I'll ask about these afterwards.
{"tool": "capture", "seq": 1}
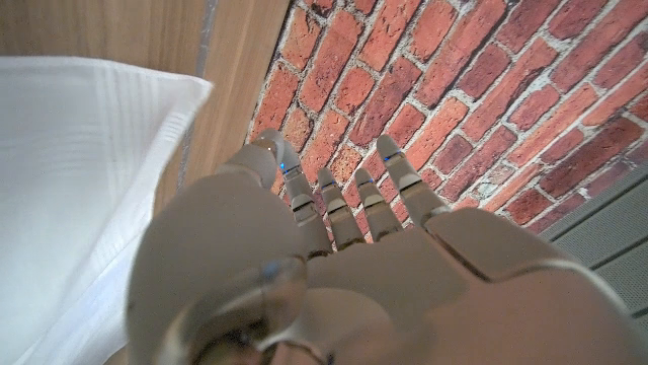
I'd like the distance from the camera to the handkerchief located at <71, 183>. Maybe 0.148 meters.
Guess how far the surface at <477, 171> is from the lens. Around 0.547 meters.
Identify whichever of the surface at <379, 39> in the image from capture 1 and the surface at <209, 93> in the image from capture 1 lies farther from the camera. My answer is the surface at <379, 39> in the image from capture 1.
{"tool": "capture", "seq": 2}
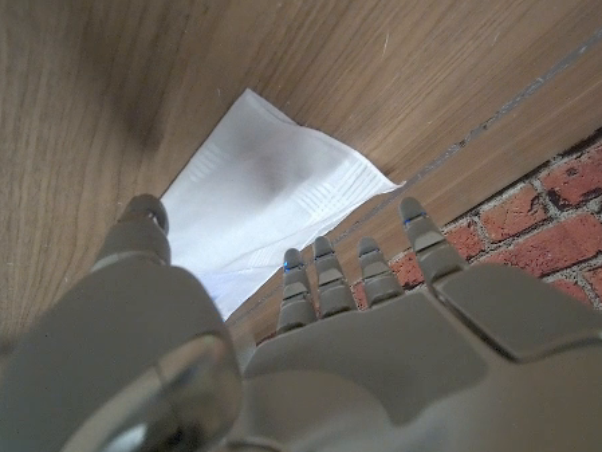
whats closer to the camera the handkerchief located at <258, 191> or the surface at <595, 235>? The handkerchief located at <258, 191> sits closer.
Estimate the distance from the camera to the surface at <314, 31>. 0.149 meters from the camera.
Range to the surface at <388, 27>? It's about 0.164 meters away.
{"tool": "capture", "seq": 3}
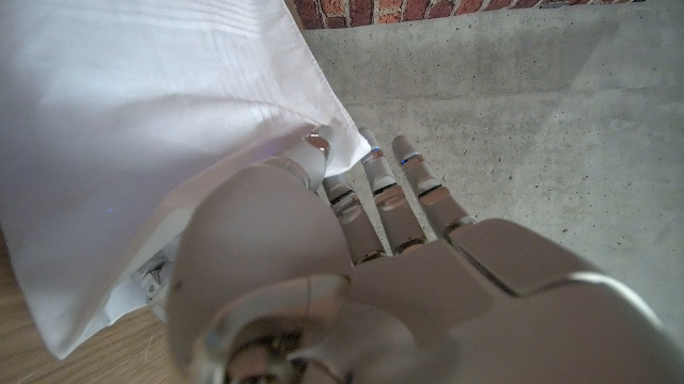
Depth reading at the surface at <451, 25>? It's 0.713 meters away.
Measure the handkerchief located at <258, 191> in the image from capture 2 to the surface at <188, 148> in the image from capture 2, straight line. Approximately 0.072 meters.
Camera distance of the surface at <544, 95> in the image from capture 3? The depth is 0.673 meters.
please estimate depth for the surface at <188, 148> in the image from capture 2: Roughly 0.177 meters.
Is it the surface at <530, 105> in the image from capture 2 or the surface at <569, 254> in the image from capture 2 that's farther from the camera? I'd go with the surface at <569, 254> in the image from capture 2.
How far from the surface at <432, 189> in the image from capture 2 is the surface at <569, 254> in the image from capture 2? I get 0.246 meters.
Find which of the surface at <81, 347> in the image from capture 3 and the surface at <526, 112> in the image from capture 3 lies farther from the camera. I'd go with the surface at <526, 112> in the image from capture 3.
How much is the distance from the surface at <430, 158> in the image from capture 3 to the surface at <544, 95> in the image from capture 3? Estimated: 0.349 meters.
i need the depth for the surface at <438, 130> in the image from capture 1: Depth: 0.501 meters.
